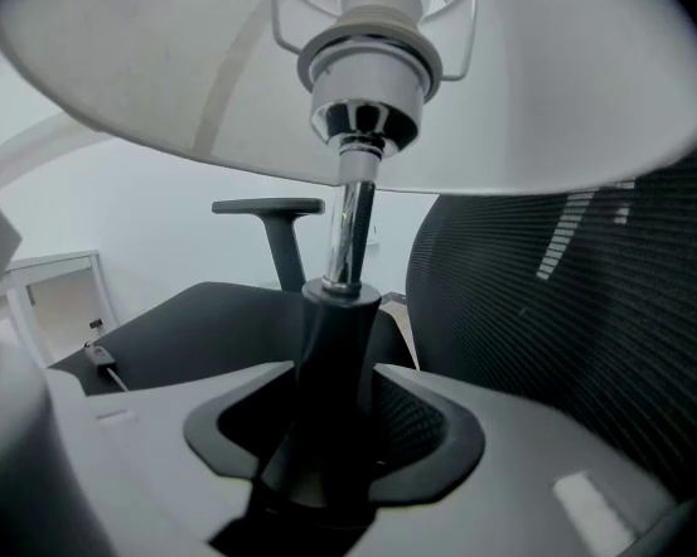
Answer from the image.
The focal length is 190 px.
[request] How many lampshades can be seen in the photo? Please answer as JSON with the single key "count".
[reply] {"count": 1}
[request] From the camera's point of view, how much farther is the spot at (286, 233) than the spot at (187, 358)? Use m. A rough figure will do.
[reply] About 0.17 m.
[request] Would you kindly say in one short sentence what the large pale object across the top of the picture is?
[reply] It is a lampshade, seen from below.
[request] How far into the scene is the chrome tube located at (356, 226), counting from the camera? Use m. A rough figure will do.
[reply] About 0.08 m.
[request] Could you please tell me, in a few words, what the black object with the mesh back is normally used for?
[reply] Sitting on
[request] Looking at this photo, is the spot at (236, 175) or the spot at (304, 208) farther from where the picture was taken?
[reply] The spot at (236, 175).
